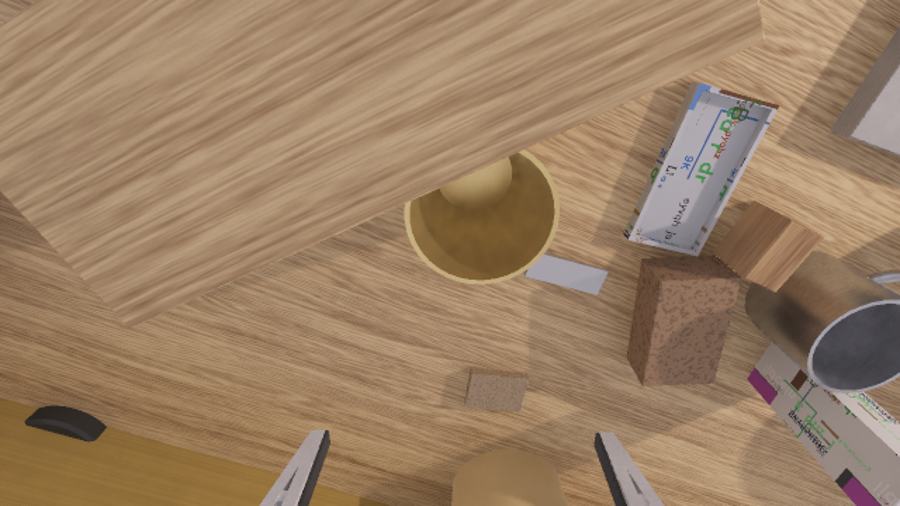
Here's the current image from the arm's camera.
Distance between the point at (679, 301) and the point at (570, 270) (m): 0.08
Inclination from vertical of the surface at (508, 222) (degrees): 9
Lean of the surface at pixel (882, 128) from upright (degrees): 90
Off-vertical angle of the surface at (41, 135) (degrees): 90
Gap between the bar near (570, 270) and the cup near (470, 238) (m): 0.05
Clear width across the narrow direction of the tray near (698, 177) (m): 0.05
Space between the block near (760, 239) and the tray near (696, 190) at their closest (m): 0.02
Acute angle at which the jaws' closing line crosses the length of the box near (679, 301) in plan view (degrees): 88
